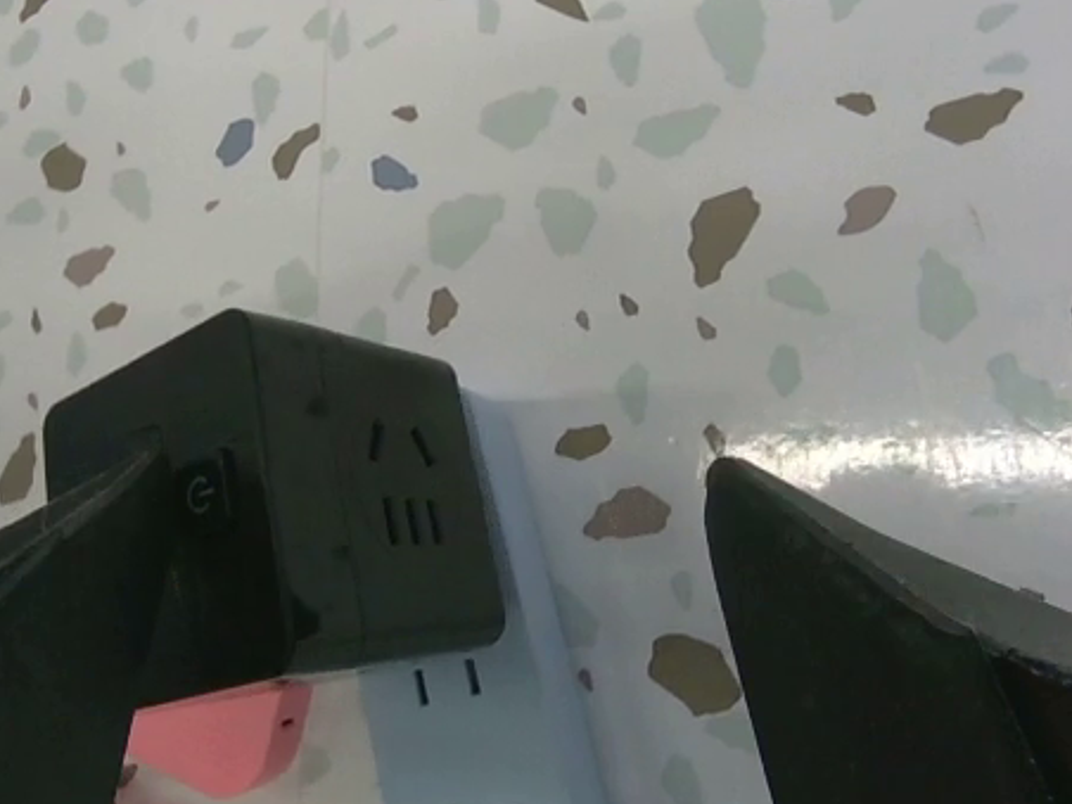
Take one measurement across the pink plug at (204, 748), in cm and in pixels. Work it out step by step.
Actual size ≈ 4.6 cm
Endpoints: (138, 763), (302, 727)
Size in the image = √((302 - 138)² + (763 - 727)²) = 168 px
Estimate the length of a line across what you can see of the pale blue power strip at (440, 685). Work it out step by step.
Actual size ≈ 4.8 cm
Endpoints: (363, 705), (567, 654)
Size in the image = √((567 - 363)² + (705 - 654)²) = 210 px
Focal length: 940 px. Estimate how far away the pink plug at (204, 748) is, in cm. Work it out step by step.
Depth = focal length × actual size / size in the image = 940 × 4.6 / 168 = 25.7 cm
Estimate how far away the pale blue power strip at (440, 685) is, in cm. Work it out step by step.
Depth = focal length × actual size / size in the image = 940 × 4.8 / 210 = 21.5 cm
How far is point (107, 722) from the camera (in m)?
0.119
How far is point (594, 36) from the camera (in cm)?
24.3
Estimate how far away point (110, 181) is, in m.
0.304
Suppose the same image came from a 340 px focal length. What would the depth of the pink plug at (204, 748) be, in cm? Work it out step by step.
Depth = focal length × actual size / size in the image = 340 × 4.6 / 168 = 9.3 cm
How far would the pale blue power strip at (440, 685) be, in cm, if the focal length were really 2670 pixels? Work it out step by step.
Depth = focal length × actual size / size in the image = 2670 × 4.8 / 210 = 61.0 cm
